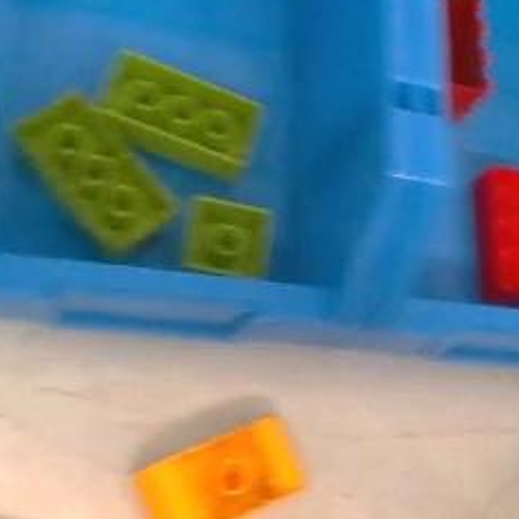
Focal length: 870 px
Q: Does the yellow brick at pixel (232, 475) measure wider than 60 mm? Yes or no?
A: No
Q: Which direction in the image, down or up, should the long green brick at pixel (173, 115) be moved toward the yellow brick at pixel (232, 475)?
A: Down
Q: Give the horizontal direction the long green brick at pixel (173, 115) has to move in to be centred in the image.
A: Right
